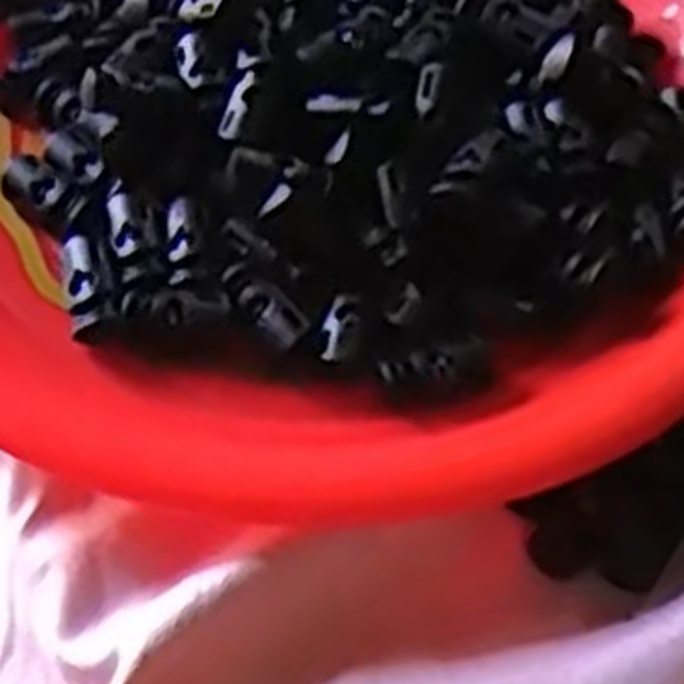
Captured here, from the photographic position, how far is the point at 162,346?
0.339m

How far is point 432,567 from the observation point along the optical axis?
1.024 ft

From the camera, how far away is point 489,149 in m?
0.358

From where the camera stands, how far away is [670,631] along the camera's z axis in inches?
11.99

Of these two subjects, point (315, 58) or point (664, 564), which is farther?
point (315, 58)

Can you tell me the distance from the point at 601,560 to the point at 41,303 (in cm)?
15.1

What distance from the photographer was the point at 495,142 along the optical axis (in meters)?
0.360

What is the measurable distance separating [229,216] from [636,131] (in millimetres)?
109

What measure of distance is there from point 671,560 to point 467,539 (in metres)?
0.047

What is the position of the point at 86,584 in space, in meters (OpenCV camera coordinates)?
(-0.057, 0.054, 0.305)

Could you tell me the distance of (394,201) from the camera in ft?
1.153

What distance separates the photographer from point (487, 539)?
316 mm

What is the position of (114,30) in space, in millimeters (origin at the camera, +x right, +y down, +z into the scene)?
(-64, -86, 392)

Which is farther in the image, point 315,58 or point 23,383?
point 315,58

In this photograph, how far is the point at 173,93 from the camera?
0.369m

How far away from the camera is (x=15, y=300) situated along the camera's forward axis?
351 millimetres

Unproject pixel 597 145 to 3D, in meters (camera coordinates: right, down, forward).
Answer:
(0.064, -0.049, 0.372)

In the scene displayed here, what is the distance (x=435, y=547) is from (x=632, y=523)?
0.045 metres

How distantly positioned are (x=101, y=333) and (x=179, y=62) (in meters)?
0.083

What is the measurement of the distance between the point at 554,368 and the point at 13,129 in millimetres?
164
